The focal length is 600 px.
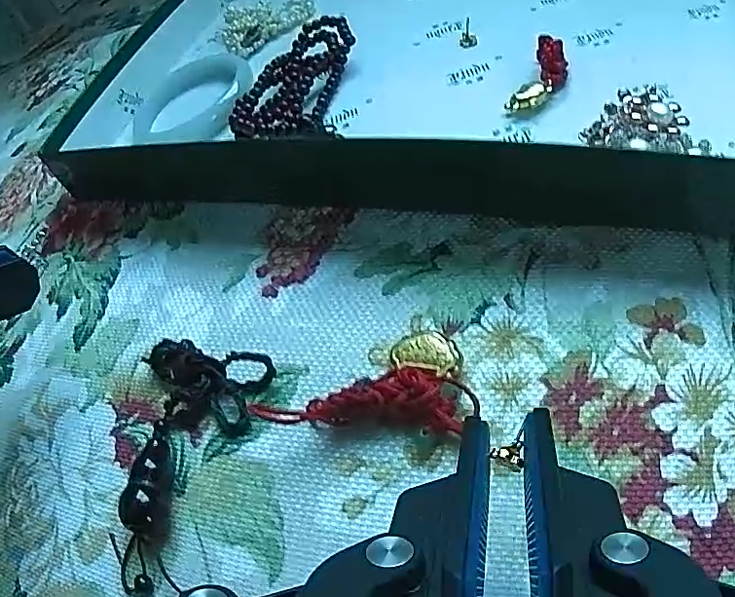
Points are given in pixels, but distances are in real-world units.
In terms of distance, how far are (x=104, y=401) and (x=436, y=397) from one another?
131 millimetres

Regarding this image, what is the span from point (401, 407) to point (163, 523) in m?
0.09

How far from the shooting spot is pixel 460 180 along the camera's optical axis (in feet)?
0.61

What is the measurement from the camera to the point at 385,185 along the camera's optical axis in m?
0.20

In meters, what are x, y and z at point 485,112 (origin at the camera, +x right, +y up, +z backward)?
(0.045, 0.074, -0.227)

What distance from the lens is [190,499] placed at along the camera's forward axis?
0.580 feet

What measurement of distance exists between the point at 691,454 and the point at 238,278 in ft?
0.54

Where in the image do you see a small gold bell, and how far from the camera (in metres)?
[506,458], 0.152 metres

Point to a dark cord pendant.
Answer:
[165,453]

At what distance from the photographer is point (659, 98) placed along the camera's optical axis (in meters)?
0.18

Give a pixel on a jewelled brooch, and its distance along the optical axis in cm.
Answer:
[647,119], 18.1 cm

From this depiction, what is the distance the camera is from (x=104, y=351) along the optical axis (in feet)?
0.73

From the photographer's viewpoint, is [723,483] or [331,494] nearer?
[723,483]

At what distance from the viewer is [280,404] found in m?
0.18

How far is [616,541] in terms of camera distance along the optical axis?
0.229 feet

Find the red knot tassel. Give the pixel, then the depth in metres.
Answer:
[394,399], 0.162 metres

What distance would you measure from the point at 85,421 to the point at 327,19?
21.0cm

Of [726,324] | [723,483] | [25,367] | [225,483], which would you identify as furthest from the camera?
[25,367]

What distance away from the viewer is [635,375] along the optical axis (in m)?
0.15

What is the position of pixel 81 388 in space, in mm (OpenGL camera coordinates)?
(-116, -35, -218)

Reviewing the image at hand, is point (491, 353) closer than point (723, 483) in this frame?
No
